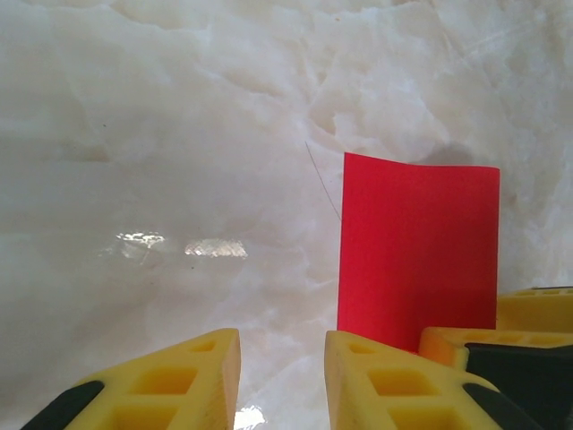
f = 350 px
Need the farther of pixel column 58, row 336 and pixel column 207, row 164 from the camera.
pixel column 207, row 164
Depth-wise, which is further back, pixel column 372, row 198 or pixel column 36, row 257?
pixel column 372, row 198
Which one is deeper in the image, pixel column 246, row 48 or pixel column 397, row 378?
pixel column 246, row 48
